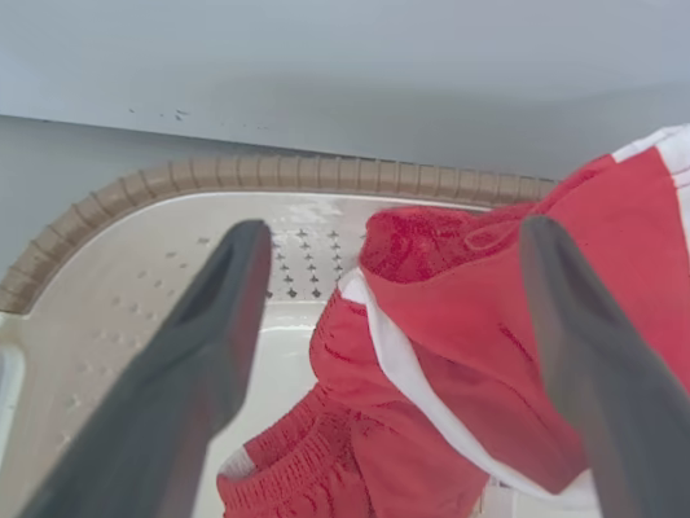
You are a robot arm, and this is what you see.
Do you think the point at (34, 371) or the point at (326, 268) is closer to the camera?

The point at (34, 371)

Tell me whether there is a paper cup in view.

No, there is no paper cup in view.

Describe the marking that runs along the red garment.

A white stripe

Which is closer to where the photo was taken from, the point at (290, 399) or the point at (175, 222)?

The point at (175, 222)

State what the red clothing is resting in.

It is resting in a pale plastic basket with a brown ribbed rim.

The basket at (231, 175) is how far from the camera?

23.3 centimetres

